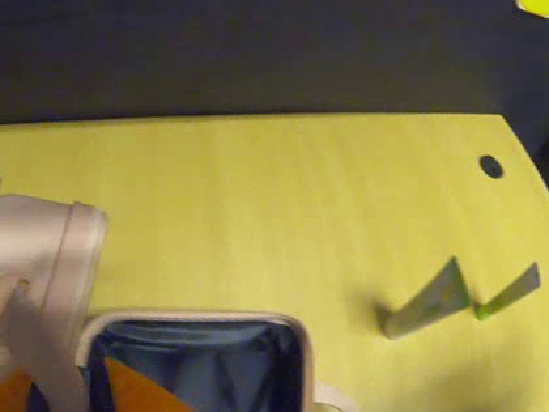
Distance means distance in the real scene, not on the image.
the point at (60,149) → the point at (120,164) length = 97mm.
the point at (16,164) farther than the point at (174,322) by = 138mm.
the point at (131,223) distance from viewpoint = 504mm.
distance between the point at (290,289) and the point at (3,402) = 421mm.
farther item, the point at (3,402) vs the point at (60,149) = The point at (60,149).
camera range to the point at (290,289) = 505mm.
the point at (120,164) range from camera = 550mm.
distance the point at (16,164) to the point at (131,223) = 204mm.
